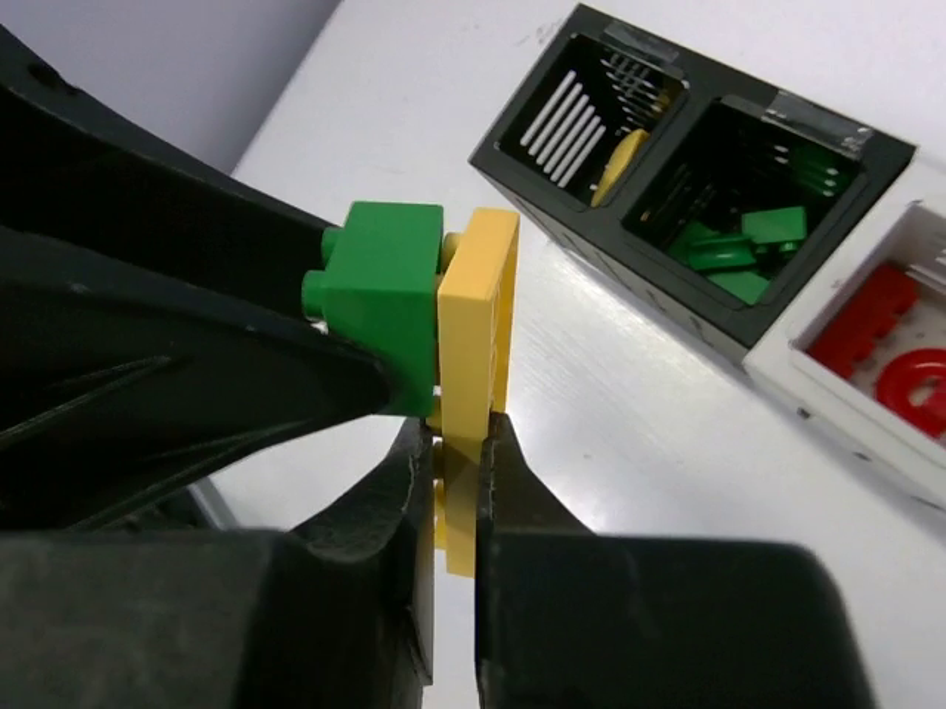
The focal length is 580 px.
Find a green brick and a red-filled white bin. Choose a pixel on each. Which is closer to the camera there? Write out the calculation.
Green brick: pixel (382, 303), depth ≈ 10.2 cm
Red-filled white bin: pixel (887, 347), depth ≈ 31.5 cm
Comparison: 10.2 < 31.5
Closer to the camera: green brick
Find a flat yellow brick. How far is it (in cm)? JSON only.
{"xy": [482, 318], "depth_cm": 10.3}
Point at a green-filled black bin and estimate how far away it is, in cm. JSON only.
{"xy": [739, 237], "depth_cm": 32.4}
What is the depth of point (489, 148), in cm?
33.2
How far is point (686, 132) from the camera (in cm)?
28.0
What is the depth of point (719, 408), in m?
0.38
